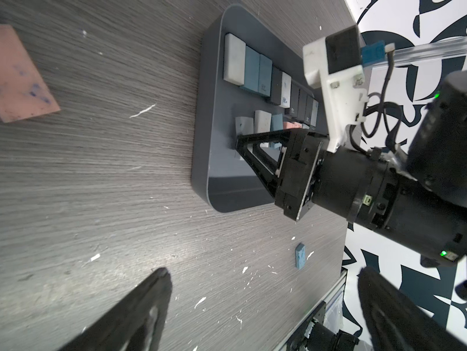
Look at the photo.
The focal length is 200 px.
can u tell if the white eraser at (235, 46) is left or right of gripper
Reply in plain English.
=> My answer: left.
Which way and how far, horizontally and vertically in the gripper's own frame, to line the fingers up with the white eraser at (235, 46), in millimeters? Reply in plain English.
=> It's 28 mm to the left and 103 mm up in the gripper's frame.
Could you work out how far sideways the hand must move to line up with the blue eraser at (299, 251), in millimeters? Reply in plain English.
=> From here, 83 mm to the right.
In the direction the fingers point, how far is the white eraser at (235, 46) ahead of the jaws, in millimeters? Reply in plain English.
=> Estimated 188 mm.
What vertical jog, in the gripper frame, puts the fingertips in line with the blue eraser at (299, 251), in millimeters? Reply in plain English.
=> The TCP, moving up or down in gripper coordinates to center on the blue eraser at (299, 251), needs to go 246 mm down.
